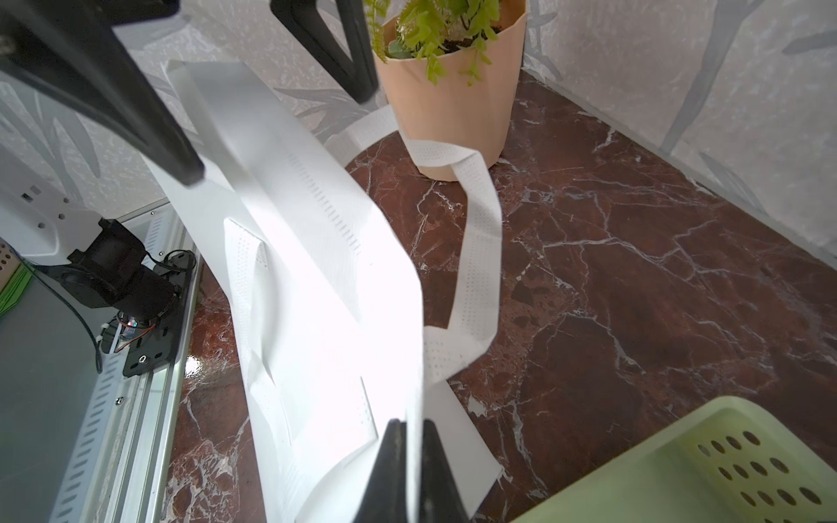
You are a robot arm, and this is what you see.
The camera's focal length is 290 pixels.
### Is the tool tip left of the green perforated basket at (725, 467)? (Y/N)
Y

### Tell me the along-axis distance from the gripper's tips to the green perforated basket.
0.064 m

